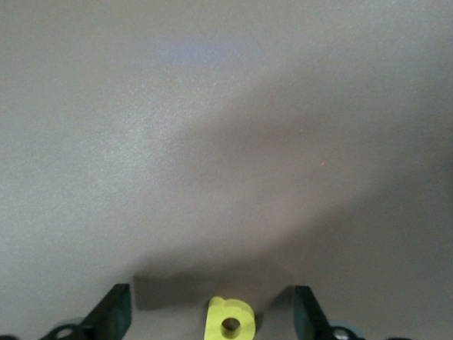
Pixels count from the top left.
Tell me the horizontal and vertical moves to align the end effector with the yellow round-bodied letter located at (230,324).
0.8 cm right / 1.2 cm down
